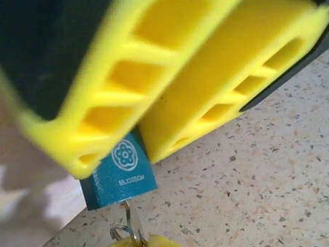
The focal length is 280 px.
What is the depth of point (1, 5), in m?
0.04
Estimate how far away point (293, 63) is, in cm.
6.8
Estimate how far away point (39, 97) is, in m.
0.04
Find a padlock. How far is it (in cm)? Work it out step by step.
Pixel: (122, 173)
Endpoints: (80, 183), (148, 158)
Span in the image = sqrt((148 - 80)^2 + (183 - 158)^2) = 72 px
Actual span: about 2.1 cm
Depth = focal length * actual span / span in the image = 280 * 2.1 / 72 = 8.2 cm
